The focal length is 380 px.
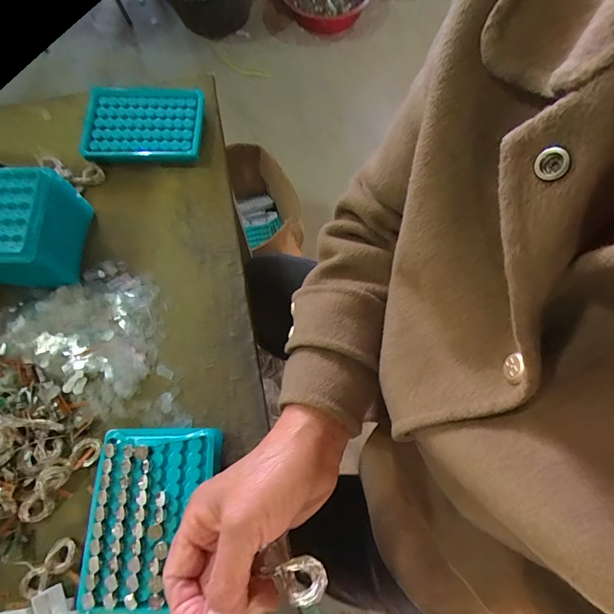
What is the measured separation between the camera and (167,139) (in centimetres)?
42.6

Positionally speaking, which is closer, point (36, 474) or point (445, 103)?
point (445, 103)

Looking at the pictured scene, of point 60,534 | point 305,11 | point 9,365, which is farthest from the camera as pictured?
point 305,11

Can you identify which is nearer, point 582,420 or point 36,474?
point 582,420

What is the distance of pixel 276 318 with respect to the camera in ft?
1.686

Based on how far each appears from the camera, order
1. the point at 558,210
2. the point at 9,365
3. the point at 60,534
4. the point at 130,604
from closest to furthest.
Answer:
the point at 558,210 → the point at 130,604 → the point at 60,534 → the point at 9,365

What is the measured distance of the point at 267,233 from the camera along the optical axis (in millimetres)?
1054

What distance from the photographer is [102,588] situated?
0.922 feet

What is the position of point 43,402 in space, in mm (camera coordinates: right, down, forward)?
(-244, 88, 351)

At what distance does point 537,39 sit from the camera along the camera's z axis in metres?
0.166

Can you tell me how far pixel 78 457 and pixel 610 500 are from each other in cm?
37.4

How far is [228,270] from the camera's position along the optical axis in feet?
1.301

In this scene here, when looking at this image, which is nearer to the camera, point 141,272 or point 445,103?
point 445,103

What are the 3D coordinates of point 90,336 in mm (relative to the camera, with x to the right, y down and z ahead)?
(-207, 28, 365)

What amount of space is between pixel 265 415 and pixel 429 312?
0.616 ft

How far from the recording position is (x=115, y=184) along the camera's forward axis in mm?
425

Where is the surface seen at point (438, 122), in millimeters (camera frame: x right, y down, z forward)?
(68, -96, 197)

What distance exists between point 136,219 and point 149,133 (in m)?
0.103

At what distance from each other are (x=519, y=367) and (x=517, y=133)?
0.116m

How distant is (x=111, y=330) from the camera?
1.215ft

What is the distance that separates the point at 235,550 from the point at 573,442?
0.178m

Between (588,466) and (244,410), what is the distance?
263mm

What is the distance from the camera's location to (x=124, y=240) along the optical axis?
40.2 cm
